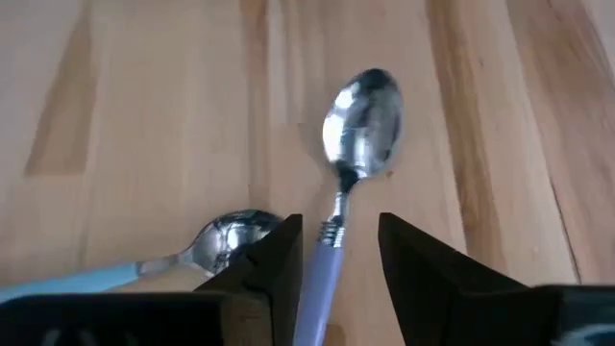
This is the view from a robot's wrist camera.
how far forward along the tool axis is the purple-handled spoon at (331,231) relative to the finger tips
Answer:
Around 0.027 meters.
